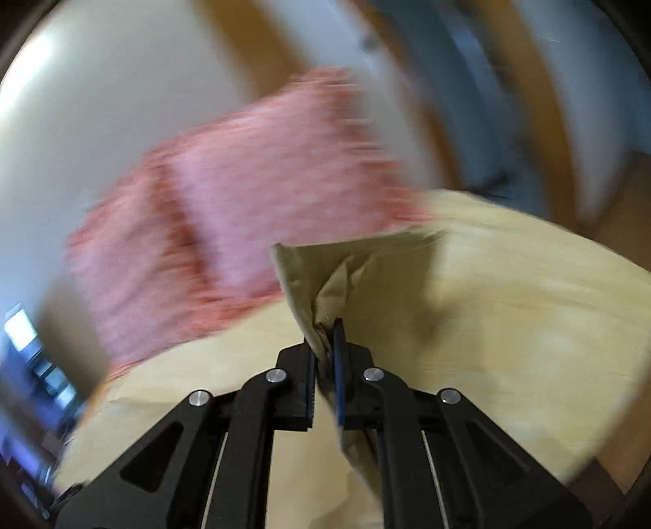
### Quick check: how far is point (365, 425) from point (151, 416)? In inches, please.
My estimate is 15.6 inches.

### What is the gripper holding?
khaki fabric

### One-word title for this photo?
Cushions

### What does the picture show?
A black gripper pinches a piece of khaki fabric above a pale yellow surface, with two fringed pink cushions blurred behind it.

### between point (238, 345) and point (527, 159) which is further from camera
point (527, 159)

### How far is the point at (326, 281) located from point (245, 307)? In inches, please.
It's about 14.3 inches.

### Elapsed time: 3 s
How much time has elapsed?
3 seconds

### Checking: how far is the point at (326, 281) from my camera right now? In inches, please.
I'd say 5.1 inches.

